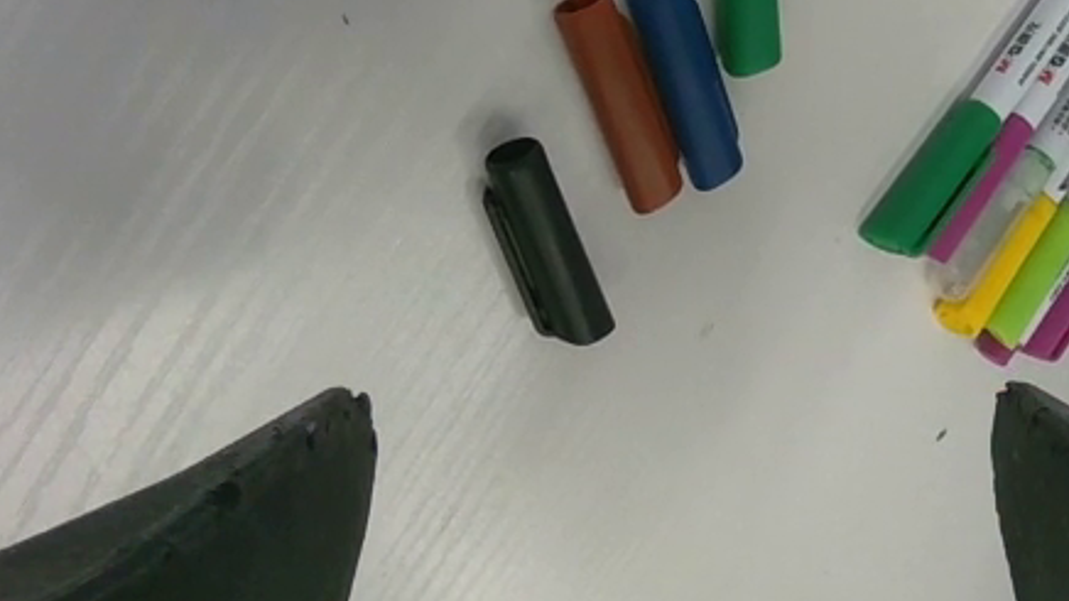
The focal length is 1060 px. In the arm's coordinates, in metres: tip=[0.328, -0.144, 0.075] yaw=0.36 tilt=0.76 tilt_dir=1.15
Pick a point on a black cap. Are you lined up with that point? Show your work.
Black cap: pixel (521, 197)
Where the gripper would land if lowered straight down: (488, 268)
Gap right in the picture ≈ 0.003 m
Gap up in the picture ≈ 0.016 m
Picture right, in the arm's axes = (cos(yaw), sin(yaw)) = (cos(0.36), sin(0.36)) = (0.936, 0.352)
Picture up, in the arm's axes = (-sin(yaw), cos(yaw)) = (-0.352, 0.936)
Move = gap right × picture right + gap up × picture up = 0.003 × (0.936, 0.352) + 0.016 × (-0.352, 0.936) = (-0.003, 0.016) m
New position = tip + move = (0.328, -0.144) + (-0.003, 0.016) = (0.325, -0.128) m
Distance to move = √((-0.003)² + 0.016²) = 0.016 m
Lined up (within 0.02 m)? 0.016 < 0.02, so yes
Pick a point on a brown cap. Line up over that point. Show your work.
Brown cap: pixel (601, 38)
Where the gripper would land if lowered straight down: (488, 268)
Gap right in the picture ≈ 0.019 m
Gap up in the picture ≈ 0.042 m
Picture right, in the arm's axes = (cos(yaw), sin(yaw)) = (cos(0.36), sin(0.36)) = (0.936, 0.352)
Picture up, in the arm's axes = (-sin(yaw), cos(yaw)) = (-0.352, 0.936)
Move = gap right × picture right + gap up × picture up = 0.019 × (0.936, 0.352) + 0.042 × (-0.352, 0.936) = (0.003, 0.046) m
New position = tip + move = (0.328, -0.144) + (0.003, 0.046) = (0.331, -0.098) m
Distance to move = √(0.003² + 0.046²) = 0.046 m
Lined up before the move (within 0.02 m)? 0.046 ≥ 0.02, so no
